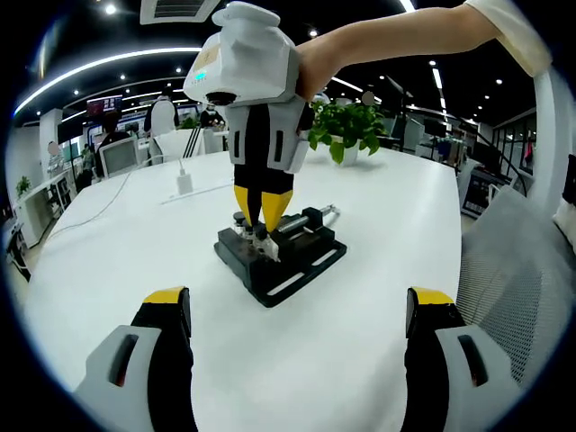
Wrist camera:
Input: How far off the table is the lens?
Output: It's 17.2 centimeters up.
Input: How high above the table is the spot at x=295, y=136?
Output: Its height is 16.1 centimeters.
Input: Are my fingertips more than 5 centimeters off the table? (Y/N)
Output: Y
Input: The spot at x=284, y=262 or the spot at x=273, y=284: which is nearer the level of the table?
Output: The spot at x=273, y=284 is lower.
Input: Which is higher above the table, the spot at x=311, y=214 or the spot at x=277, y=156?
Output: The spot at x=277, y=156 is higher.
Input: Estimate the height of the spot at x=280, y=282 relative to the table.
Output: Its height is 0.0 centimeters.
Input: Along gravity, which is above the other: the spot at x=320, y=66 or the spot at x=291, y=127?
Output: The spot at x=320, y=66 is higher.
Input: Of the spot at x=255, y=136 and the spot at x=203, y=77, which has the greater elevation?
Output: The spot at x=203, y=77 is higher.
